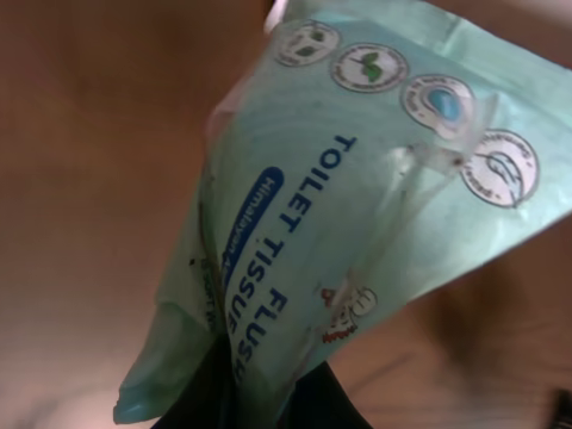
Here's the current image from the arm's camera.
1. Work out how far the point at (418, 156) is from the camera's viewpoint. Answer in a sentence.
The distance between the camera and the point at (418, 156) comes out to 75 mm.
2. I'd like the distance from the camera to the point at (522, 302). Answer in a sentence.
From where the picture was taken, the point at (522, 302) is about 563 mm away.
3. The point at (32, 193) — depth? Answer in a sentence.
Looking through the camera, the point at (32, 193) is about 308 mm away.
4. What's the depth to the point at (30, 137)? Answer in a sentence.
The point at (30, 137) has a depth from the camera of 310 mm.
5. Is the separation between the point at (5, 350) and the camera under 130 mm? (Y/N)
N
